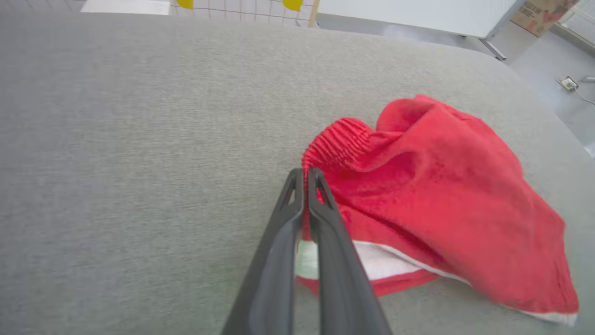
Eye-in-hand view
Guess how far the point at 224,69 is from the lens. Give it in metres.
It's roughly 0.237 metres from the lens.

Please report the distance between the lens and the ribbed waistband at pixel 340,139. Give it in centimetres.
That's 16.2 centimetres.

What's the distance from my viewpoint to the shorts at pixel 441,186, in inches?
6.1 inches or so.

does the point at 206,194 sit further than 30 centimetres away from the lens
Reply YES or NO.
NO.

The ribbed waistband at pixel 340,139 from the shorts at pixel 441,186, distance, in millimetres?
Around 78 millimetres.

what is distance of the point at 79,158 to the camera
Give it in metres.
The camera is 0.156 metres from the point at 79,158.

